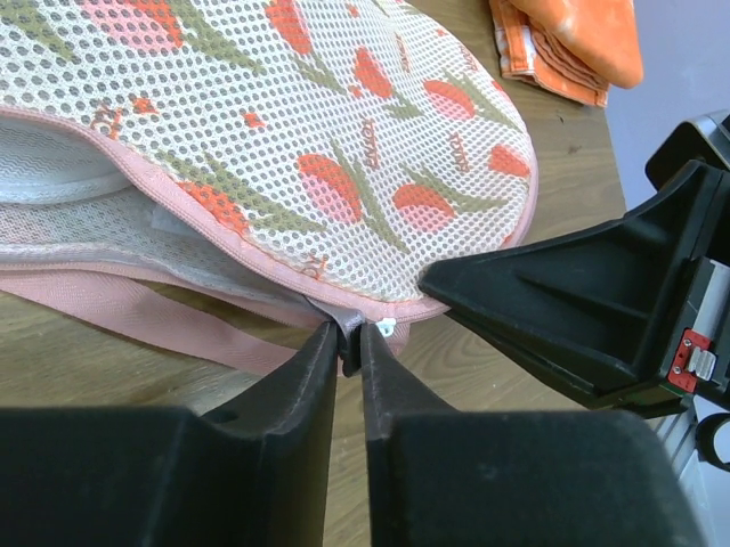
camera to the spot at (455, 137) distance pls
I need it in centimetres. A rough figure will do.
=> 21 cm
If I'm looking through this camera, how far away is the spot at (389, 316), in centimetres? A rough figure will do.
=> 16 cm
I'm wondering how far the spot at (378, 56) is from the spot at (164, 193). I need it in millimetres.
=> 115 mm
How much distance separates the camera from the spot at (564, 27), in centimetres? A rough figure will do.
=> 35 cm
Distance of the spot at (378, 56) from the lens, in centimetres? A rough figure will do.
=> 19 cm
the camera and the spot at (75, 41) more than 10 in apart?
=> no
